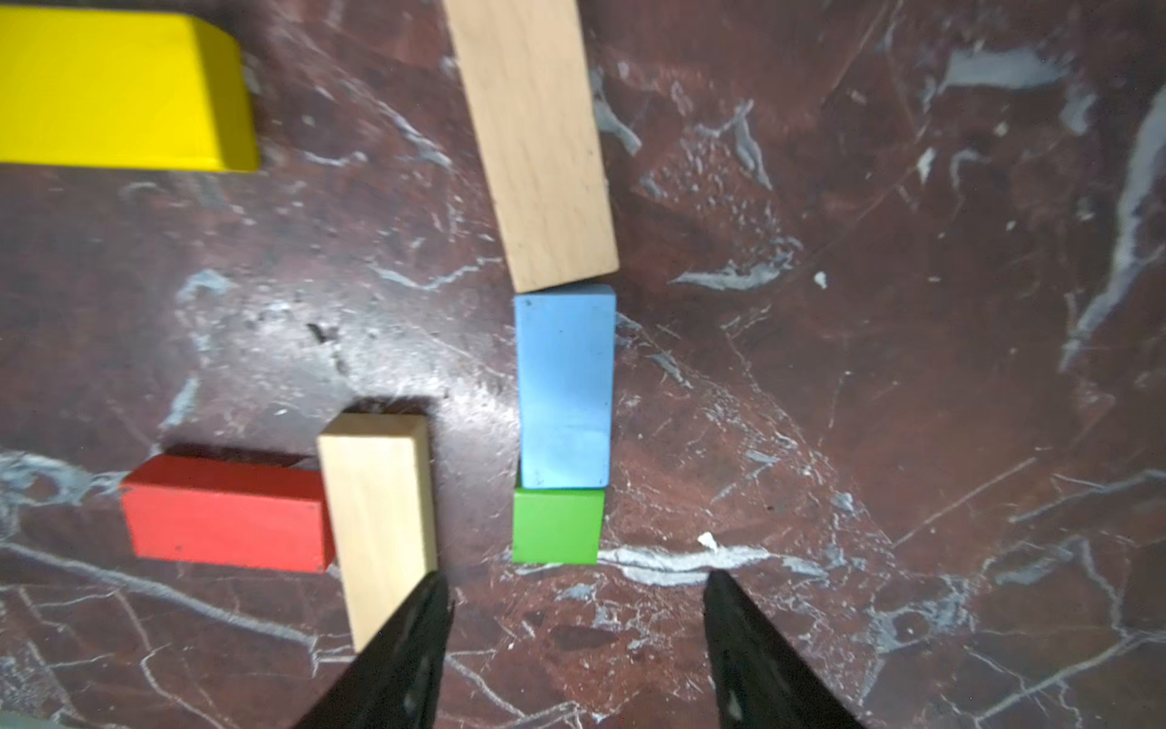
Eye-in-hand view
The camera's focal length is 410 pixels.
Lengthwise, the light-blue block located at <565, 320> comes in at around 0.061 meters.
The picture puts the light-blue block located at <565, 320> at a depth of 0.116 meters.
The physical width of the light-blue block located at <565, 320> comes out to 0.028 meters.
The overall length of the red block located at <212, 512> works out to 0.063 meters.
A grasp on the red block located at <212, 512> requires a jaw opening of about 0.033 meters.
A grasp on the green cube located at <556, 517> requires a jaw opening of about 0.030 meters.
